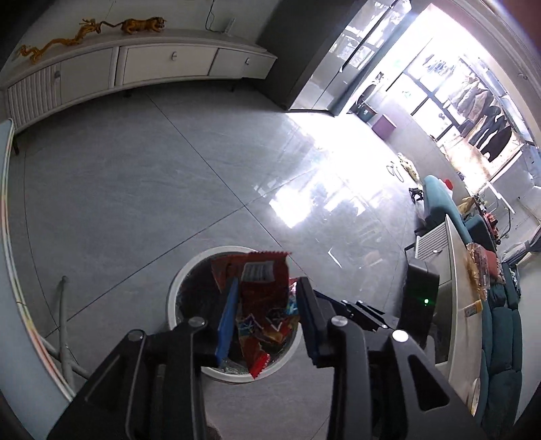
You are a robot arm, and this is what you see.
Query: does the spot at (102,146) exceed 300 millimetres in distance from the camera
Result: Yes
Query: Camera distance of the spot at (242,175) (mm)? No need to be exact.
Result: 899 millimetres.
Query: Give the depth of the spot at (274,113) relative to the camera. (in mm) No need to be exact.
Result: It's roughly 1392 millimetres from the lens.
Query: Report the depth value at the spot at (166,199). (in mm) No need to be exact.
Result: I'd say 664 millimetres.
